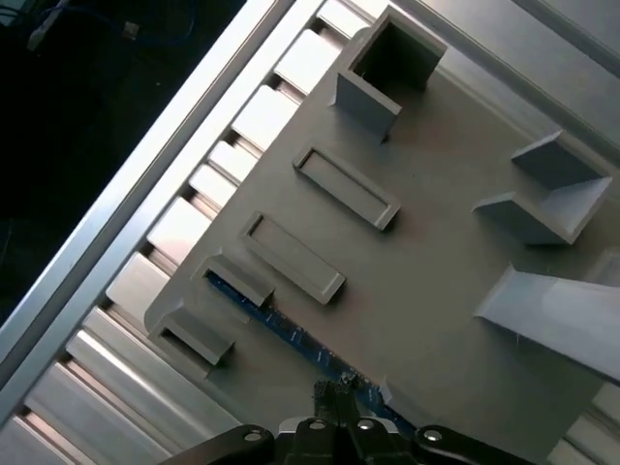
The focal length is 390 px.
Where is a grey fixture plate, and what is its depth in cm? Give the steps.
Position in the image: (401, 324)
Edges: (249, 175), (575, 418)
Apparent size = √((575 - 249)² + (418 - 175)²) = 407 px
Actual size ≈ 21.7 cm
Distance = focal length × actual size / apparent size = 390 × 21.7 / 407 = 20.8 cm
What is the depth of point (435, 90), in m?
0.204
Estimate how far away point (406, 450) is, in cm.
10.0
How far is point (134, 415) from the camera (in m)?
0.216
